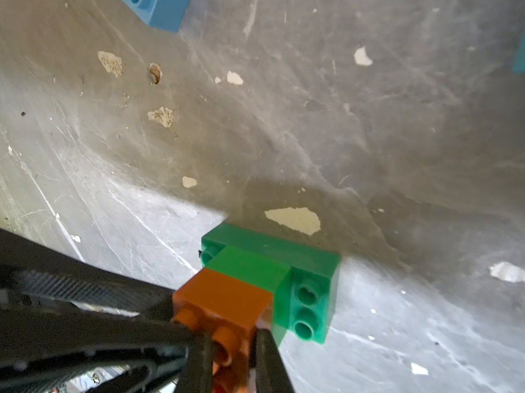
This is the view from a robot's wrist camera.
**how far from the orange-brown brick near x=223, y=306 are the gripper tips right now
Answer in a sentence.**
The distance separating the orange-brown brick near x=223, y=306 from the fingertips is 0.5 inches.

